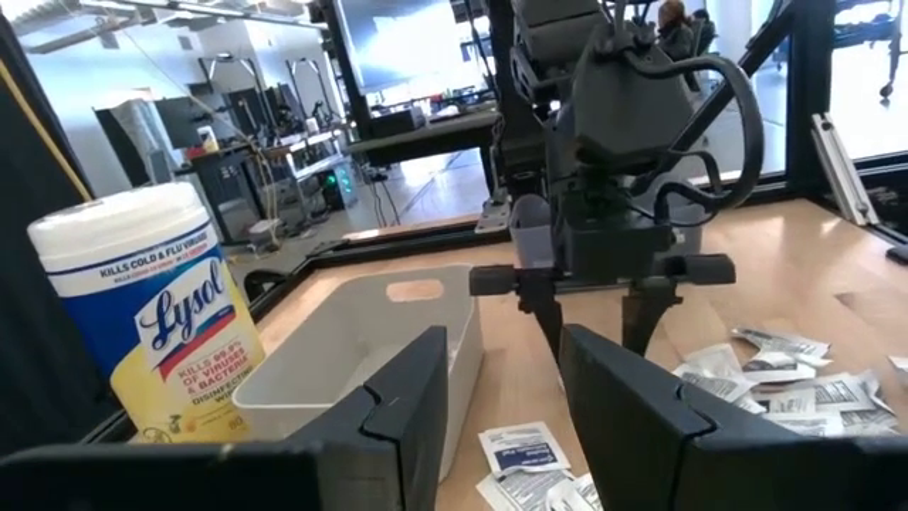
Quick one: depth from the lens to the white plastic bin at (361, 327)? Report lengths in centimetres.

roughly 46.2 cm

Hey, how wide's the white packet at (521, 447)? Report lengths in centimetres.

roughly 4.8 cm

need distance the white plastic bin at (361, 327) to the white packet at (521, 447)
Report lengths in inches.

roughly 8.7 in

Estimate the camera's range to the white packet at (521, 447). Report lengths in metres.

roughly 0.300 m

